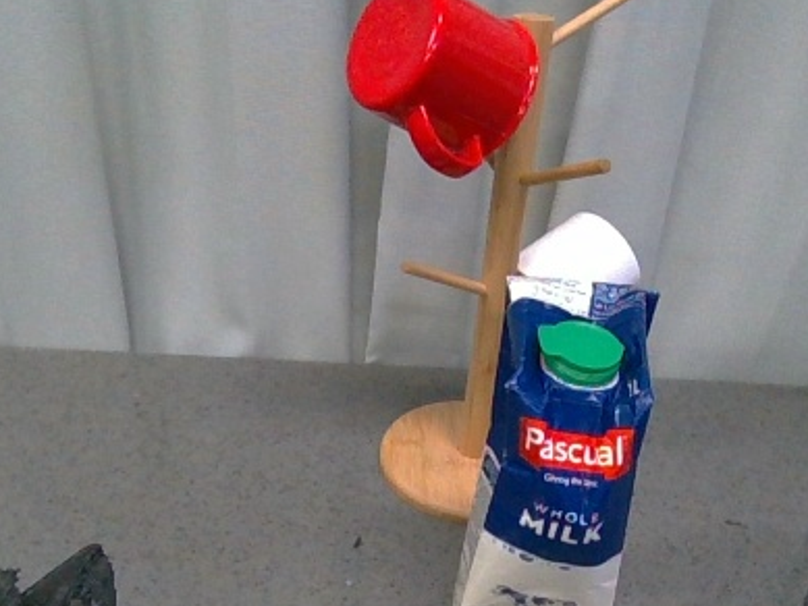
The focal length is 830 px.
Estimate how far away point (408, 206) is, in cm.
60.6
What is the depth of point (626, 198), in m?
0.611
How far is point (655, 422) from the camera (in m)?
0.652
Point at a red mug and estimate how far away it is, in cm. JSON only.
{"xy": [445, 69], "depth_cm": 37.6}
